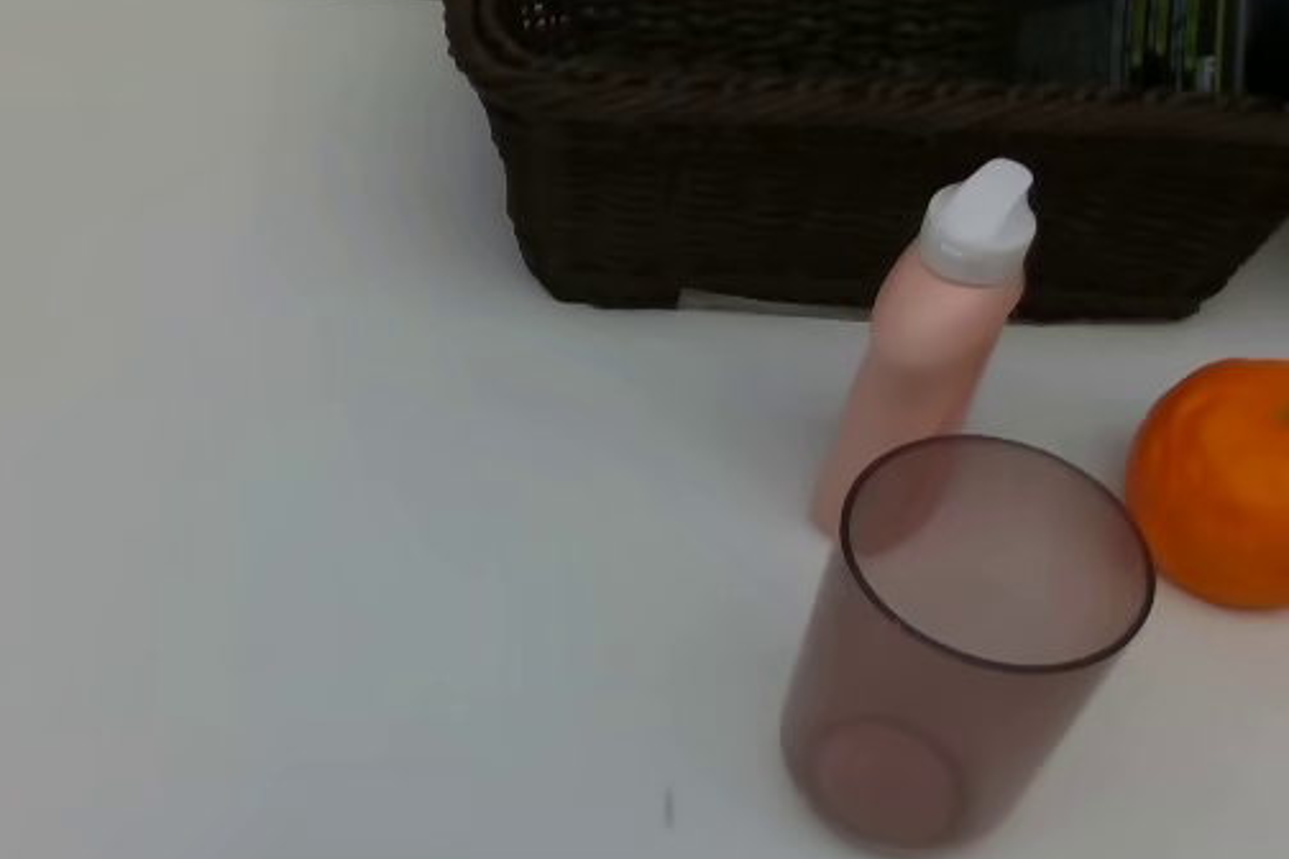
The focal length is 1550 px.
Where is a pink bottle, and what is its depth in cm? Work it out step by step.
Location: (950, 295)
Opposite edges: (871, 325), (981, 374)
Size in the image = sqrt((981 - 871)^2 + (374 - 325)^2) = 120 px
True size ≈ 3.2 cm
Distance from the camera = focal length * true size / size in the image = 1550 * 3.2 / 120 = 41.3 cm
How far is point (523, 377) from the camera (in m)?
0.507
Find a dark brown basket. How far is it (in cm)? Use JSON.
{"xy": [758, 144], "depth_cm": 45.6}
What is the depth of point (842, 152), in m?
0.457
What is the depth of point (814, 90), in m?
0.441
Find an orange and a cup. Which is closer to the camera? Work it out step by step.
Orange: pixel (1205, 487), depth ≈ 43.6 cm
Cup: pixel (991, 576), depth ≈ 37.8 cm
Comparison: 37.8 < 43.6
Closer to the camera: cup
